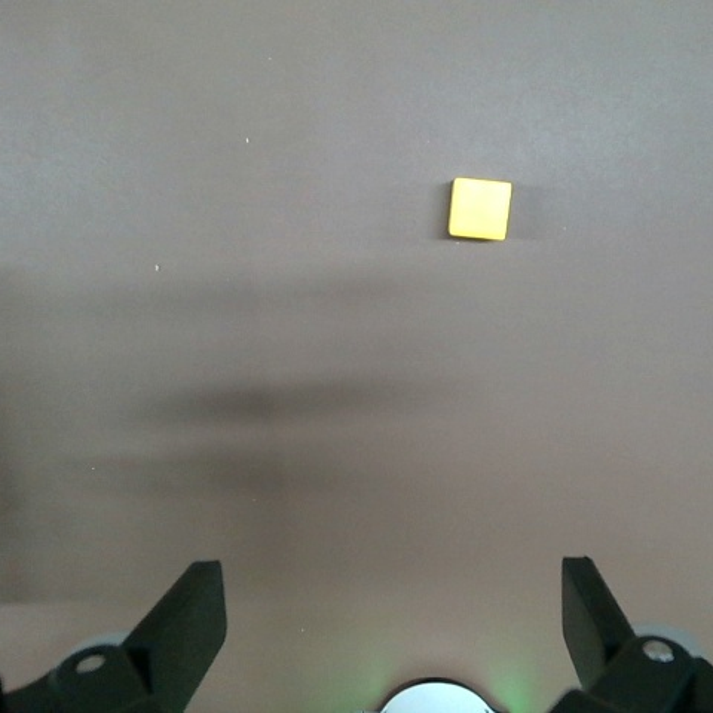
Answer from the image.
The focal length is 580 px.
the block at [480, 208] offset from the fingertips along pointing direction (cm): 37.6
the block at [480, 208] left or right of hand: right
